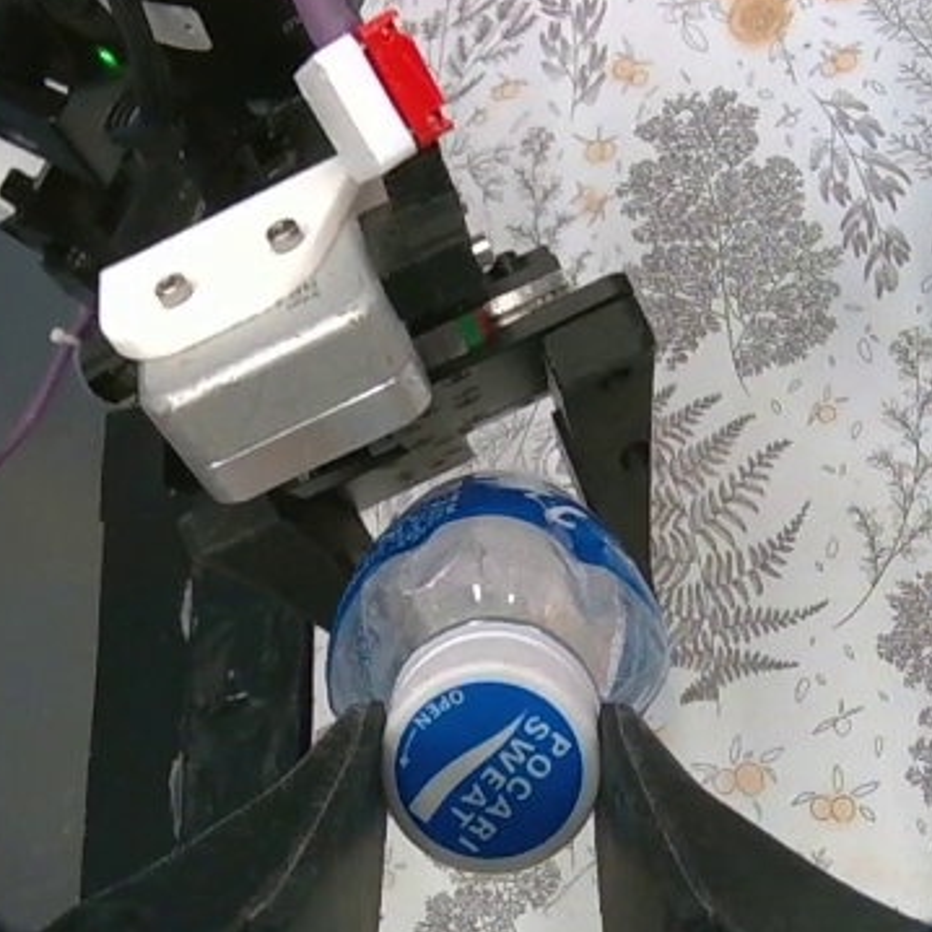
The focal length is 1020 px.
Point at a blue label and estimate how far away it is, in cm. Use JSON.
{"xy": [489, 764], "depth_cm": 13.2}
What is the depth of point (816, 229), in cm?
45.2
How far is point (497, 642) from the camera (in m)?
0.139
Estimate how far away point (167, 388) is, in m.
0.156
